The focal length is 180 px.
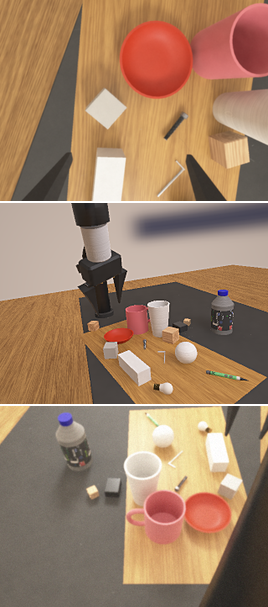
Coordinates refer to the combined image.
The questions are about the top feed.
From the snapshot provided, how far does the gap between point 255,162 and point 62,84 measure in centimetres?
34.1

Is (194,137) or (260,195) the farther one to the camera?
(260,195)

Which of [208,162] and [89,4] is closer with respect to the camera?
[89,4]

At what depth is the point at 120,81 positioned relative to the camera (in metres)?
0.254

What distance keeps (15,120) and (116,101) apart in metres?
0.828

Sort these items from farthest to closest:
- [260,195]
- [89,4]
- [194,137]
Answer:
[260,195], [194,137], [89,4]

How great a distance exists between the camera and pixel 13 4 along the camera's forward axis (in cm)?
80.8

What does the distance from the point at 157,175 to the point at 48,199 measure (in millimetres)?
224

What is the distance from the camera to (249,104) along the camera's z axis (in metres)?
0.216

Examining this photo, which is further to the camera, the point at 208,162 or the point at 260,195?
the point at 260,195

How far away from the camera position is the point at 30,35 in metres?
0.833

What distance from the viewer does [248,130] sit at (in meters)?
0.220

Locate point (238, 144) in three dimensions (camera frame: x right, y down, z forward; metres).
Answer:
(0.149, 0.063, 0.259)

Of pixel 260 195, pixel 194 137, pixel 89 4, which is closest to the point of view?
pixel 89 4

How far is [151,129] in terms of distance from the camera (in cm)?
27.0

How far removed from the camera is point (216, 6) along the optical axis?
0.276 meters

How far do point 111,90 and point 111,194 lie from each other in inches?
5.29

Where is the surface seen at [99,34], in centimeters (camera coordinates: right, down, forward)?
(-4.6, -8.8, 24.3)

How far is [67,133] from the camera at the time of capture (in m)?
0.245

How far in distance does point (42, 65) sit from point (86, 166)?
74.4cm

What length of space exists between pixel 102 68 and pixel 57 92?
6.8cm

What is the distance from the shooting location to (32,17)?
82.8cm

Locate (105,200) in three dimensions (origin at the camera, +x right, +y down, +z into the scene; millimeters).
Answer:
(-35, 126, 228)
